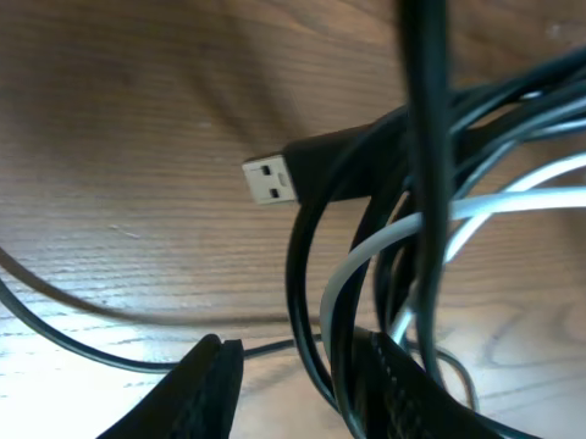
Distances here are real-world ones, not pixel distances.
<question>How far are the point at [285, 315] and the point at [368, 57] from each other? Roughly is fine.</question>
<answer>153 mm</answer>
<question>Under 860 mm from the camera, the point at [543, 305]?</question>
<answer>Yes</answer>
<question>Which is the far one, the point at [230, 400] or the point at [6, 235]?</question>
<answer>The point at [6, 235]</answer>
<question>Let me know the depth of the point at [155, 314]. Roughly is fine.</question>
<answer>189 mm</answer>
<question>What's the depth of the point at [298, 411] in this frame? Roughly is fine.</question>
<answer>235 mm</answer>
<question>How far is the point at [368, 57] from where the picture was taken? Roughly is fine.</question>
<answer>225 mm</answer>
